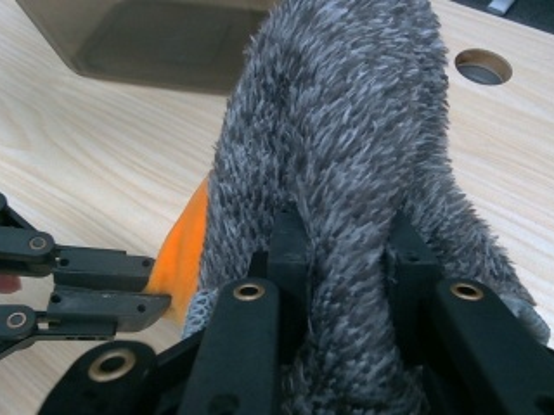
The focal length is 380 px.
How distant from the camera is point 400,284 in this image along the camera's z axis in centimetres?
7.3

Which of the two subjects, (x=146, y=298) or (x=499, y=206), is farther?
(x=499, y=206)

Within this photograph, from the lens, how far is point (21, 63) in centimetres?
34.3

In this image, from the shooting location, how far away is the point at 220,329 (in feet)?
0.199

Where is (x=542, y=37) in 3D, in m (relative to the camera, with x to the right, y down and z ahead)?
(0.256, -0.165, 0.343)

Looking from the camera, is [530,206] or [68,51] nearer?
[530,206]

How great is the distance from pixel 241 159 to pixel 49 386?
0.187 metres

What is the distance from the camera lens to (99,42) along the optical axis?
0.955 ft

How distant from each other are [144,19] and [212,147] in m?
0.096

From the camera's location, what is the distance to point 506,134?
0.278 meters

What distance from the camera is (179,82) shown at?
313 mm

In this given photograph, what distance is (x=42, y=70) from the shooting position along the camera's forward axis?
0.338 meters

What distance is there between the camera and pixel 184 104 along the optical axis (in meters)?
0.309

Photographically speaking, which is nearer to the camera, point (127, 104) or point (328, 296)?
point (328, 296)

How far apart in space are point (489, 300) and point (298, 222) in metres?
0.042

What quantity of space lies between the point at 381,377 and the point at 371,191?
37 millimetres

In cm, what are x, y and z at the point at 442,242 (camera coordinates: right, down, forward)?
(4.1, 0.9, 9.0)
